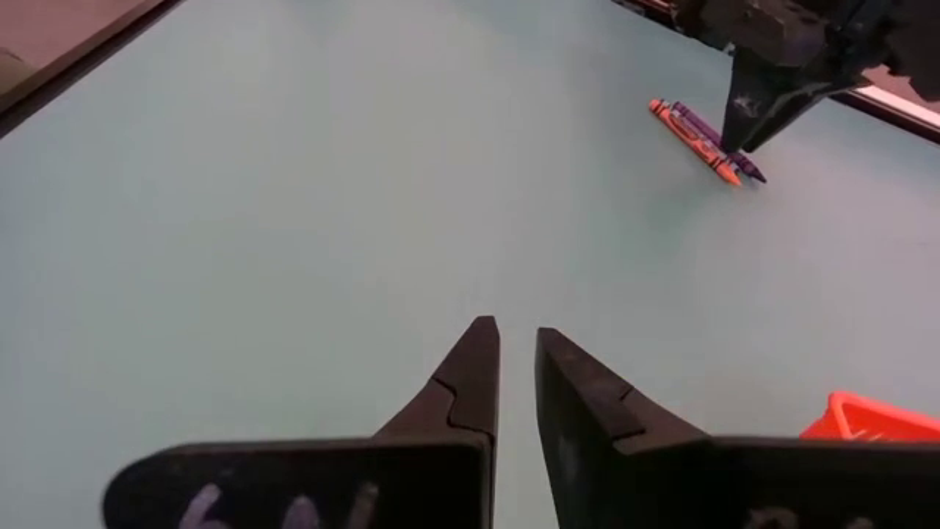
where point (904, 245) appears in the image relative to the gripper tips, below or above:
above
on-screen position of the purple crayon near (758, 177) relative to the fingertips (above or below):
above
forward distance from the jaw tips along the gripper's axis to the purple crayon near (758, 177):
24.6cm
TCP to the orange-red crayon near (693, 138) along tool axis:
25.5cm
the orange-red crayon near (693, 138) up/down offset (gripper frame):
2.3cm up
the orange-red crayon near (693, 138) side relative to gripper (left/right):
right
